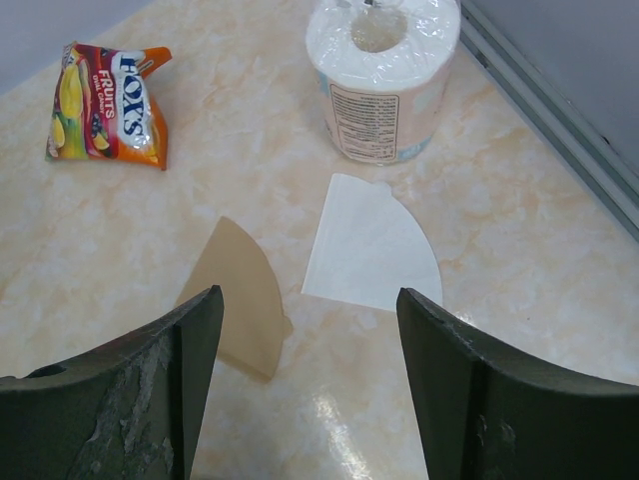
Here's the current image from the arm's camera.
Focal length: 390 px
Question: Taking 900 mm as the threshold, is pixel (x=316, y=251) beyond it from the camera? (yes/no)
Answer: no

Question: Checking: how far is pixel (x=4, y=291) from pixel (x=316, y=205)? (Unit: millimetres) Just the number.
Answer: 340

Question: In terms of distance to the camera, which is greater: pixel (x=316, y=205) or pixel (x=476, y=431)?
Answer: pixel (x=316, y=205)

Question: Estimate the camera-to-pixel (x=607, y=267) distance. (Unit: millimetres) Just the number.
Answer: 301

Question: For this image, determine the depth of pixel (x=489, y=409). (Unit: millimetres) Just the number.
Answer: 73

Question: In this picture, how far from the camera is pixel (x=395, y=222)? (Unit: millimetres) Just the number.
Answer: 343

